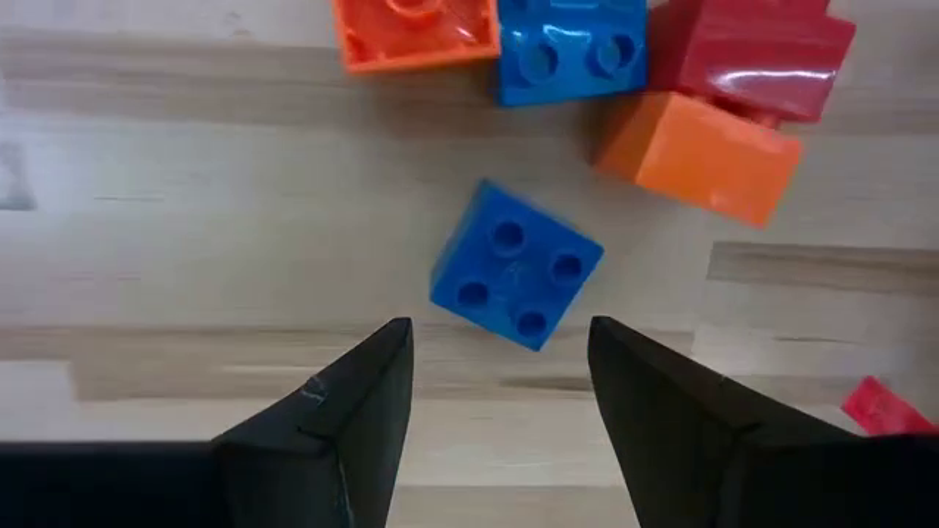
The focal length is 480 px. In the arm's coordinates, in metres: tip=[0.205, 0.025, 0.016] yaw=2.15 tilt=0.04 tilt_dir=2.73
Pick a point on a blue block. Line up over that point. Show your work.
Blue block: at (517, 263)
Going straight down, the gripper lands at: (510, 326)
Error right in the image ≈ 0.002 m
Error up in the image ≈ 0.016 m
Image right, in the arm's axes = (cos(yaw), sin(yaw)) = (cos(2.15), sin(2.15)) = (-0.547, 0.837)
Image up, in the arm's axes = (-sin(yaw), cos(yaw)) = (-0.837, -0.547)
Move = error right × image right + error up × image up = 0.002 × (-0.547, 0.837) + 0.016 × (-0.837, -0.547) = (-0.014, -0.007) m
Goal = tip + move = (0.205, 0.025) + (-0.014, -0.007) = (0.191, 0.018) m
Length of the move = √((-0.014)² + (-0.007)²) = 0.016 m
Lined up already (within 0.02 m)? 0.016 < 0.02, so yes
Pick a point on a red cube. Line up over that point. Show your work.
Red cube: at (744, 53)
Going straight down, the gripper lands at: (510, 326)
Error right in the image ≈ 0.044 m
Error up in the image ≈ 0.062 m
Image right, in the arm's axes = (cos(yaw), sin(yaw)) = (cos(2.15), sin(2.15)) = (-0.547, 0.837)
Image up, in the arm's axes = (-sin(yaw), cos(yaw)) = (-0.837, -0.547)
Move = error right × image right + error up × image up = 0.044 × (-0.547, 0.837) + 0.062 × (-0.837, -0.547) = (-0.076, 0.003) m
Goal = tip + move = (0.205, 0.025) + (-0.076, 0.003) = (0.129, 0.028) m
Length of the move = √((-0.076)² + 0.003²) = 0.076 m
Lined up already (within 0.02 m)? 0.076 ≥ 0.02, so no
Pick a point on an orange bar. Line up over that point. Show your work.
Orange bar: at (690, 151)
Going straight down, the gripper lands at: (510, 326)
Error right in the image ≈ 0.037 m
Error up in the image ≈ 0.043 m
Image right, in the arm's axes = (cos(yaw), sin(yaw)) = (cos(2.15), sin(2.15)) = (-0.547, 0.837)
Image up, in the arm's axes = (-sin(yaw), cos(yaw)) = (-0.837, -0.547)
Move = error right × image right + error up × image up = 0.037 × (-0.547, 0.837) + 0.043 × (-0.837, -0.547) = (-0.056, 0.007) m
Goal = tip + move = (0.205, 0.025) + (-0.056, 0.007) = (0.149, 0.032) m
Length of the move = √((-0.056)² + 0.007²) = 0.056 m
Lined up already (within 0.02 m)? 0.056 ≥ 0.02, so no
